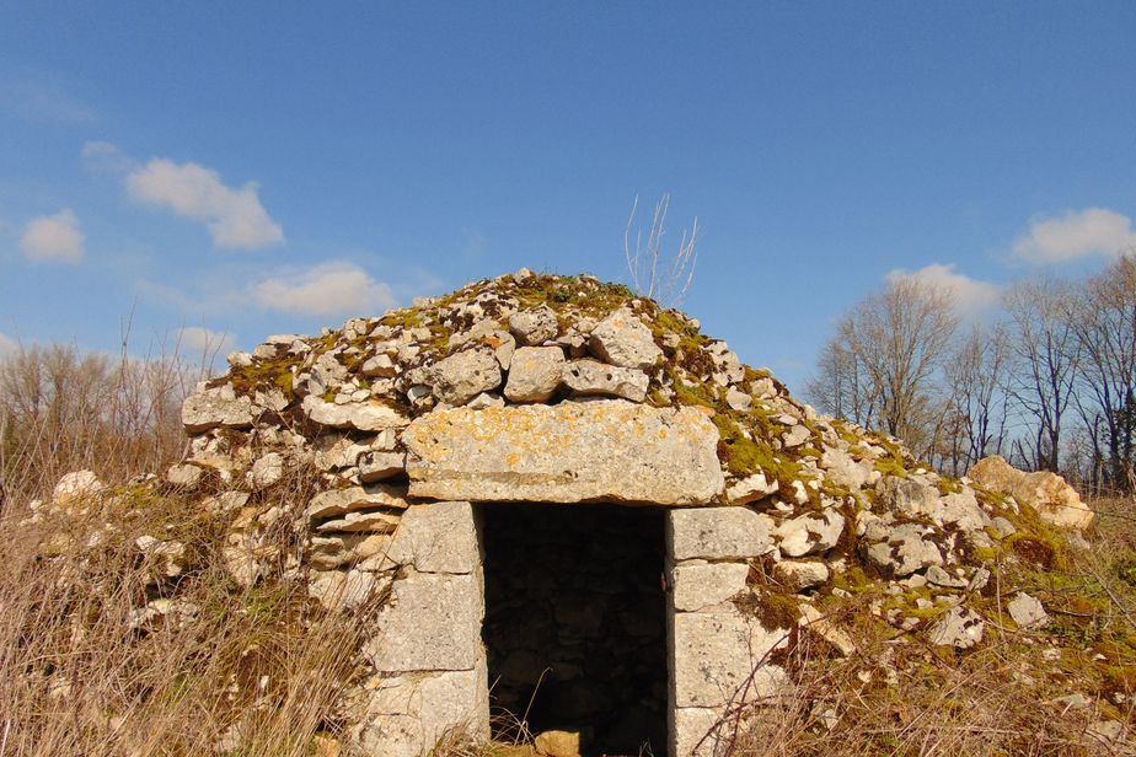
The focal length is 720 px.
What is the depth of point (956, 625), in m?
3.469
